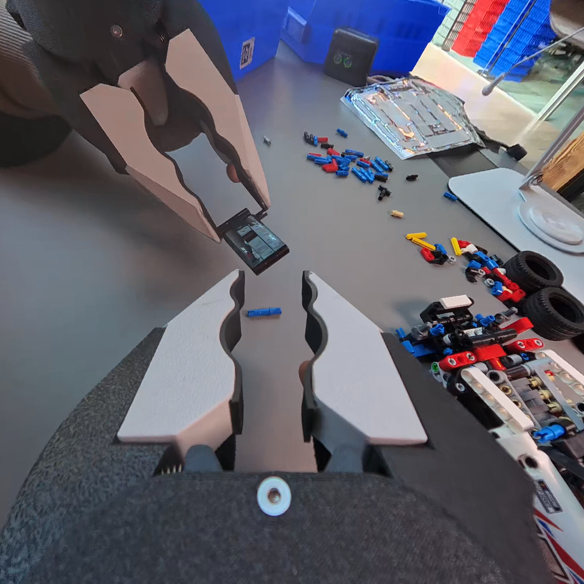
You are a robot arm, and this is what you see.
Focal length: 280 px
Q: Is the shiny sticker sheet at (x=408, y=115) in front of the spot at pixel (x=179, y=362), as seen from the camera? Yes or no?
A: No.
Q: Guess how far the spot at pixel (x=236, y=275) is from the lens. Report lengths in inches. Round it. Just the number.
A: 5
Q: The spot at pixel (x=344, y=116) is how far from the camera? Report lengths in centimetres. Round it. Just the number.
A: 43
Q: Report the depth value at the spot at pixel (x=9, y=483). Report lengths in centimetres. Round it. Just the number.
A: 12
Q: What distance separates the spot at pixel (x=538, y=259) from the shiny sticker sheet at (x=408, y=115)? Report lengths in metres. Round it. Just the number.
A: 0.28
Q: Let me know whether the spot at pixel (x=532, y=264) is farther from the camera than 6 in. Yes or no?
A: Yes.
